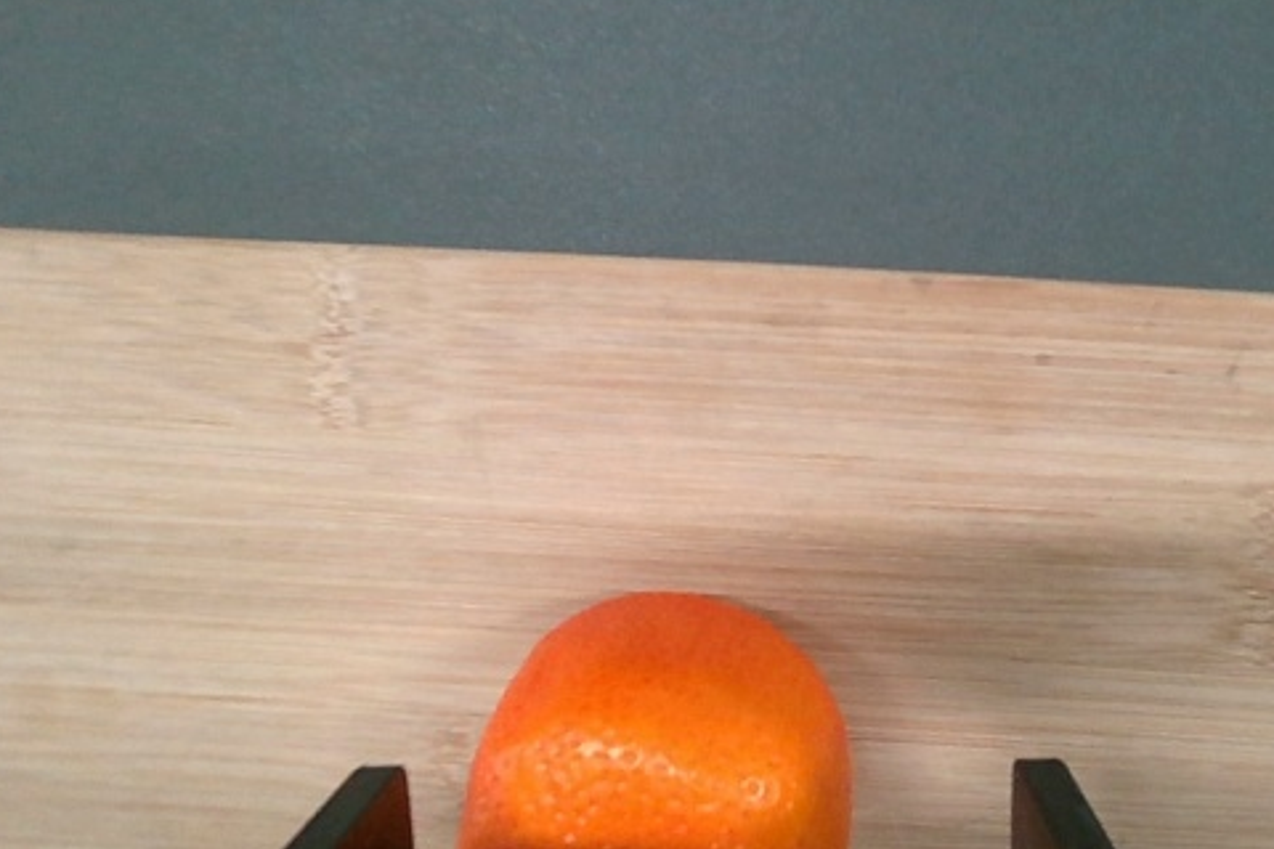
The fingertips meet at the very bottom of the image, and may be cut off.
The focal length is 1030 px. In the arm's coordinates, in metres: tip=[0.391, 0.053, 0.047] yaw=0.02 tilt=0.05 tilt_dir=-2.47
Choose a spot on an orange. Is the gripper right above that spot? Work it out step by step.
Orange: pixel (656, 794)
Going straight down, the gripper lands at: (715, 829)
Offset right in the picture ≈ -0.006 m
Offset up in the picture ≈ 0.015 m
Picture right, in the arm's axes = (cos(yaw), sin(yaw)) = (cos(0.02), sin(0.02)) = (1.000, 0.020)
Picture up, in the arm's axes = (-sin(yaw), cos(yaw)) = (-0.020, 1.000)
Move = offset right × picture right + offset up × picture up = -0.006 × (1.000, 0.020) + 0.015 × (-0.020, 1.000) = (-0.006, 0.015) m
New position = tip + move = (0.391, 0.053) + (-0.006, 0.015) = (0.385, 0.068) m
Distance to move = √((-0.006)² + 0.015²) = 0.016 m
Lined up (within 0.02 m)? 0.016 < 0.02, so yes
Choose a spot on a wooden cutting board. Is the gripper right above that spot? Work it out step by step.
Wooden cutting board: pixel (1224, 550)
Going straight down, the gripper lands at: (715, 829)
Offset right in the picture ≈ 0.095 m
Offset up in the picture ≈ 0.036 m
Picture right, in the arm's axes = (cos(yaw), sin(yaw)) = (cos(0.02), sin(0.02)) = (1.000, 0.020)
Picture up, in the arm's axes = (-sin(yaw), cos(yaw)) = (-0.020, 1.000)
Move = offset right × picture right + offset up × picture up = 0.095 × (1.000, 0.020) + 0.036 × (-0.020, 1.000) = (0.094, 0.038) m
New position = tip + move = (0.391, 0.053) + (0.094, 0.038) = (0.485, 0.091) m
Distance to move = √(0.094² + 0.038²) = 0.101 m
Lined up (within 0.02 m)? 0.101 ≥ 0.02, so no
